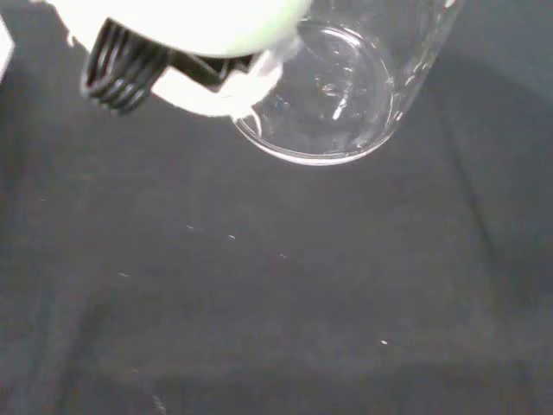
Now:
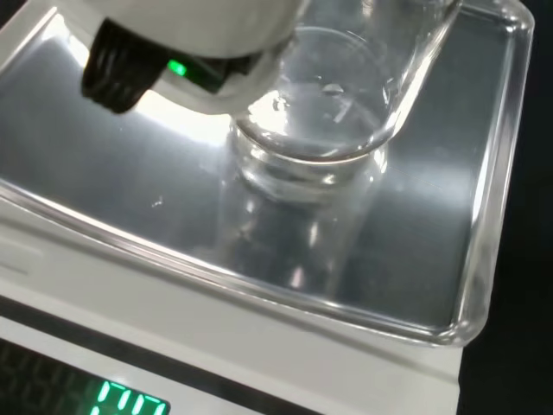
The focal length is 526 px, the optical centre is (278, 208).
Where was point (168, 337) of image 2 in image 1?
out of view
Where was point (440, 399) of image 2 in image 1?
out of view
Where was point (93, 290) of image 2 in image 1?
out of view
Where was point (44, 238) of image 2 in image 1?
out of view
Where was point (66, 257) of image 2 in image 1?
out of view
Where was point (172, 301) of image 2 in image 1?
out of view
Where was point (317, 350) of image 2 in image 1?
out of view
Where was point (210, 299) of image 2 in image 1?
out of view
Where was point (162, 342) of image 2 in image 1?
out of view
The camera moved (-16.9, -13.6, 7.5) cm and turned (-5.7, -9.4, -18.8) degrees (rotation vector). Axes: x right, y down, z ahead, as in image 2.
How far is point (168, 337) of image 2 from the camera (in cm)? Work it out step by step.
In image 1: out of view, so can't triangulate
Depth ≈ 16.6 cm
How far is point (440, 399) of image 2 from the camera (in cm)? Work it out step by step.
In image 1: out of view, so can't triangulate
Depth ≈ 16.3 cm
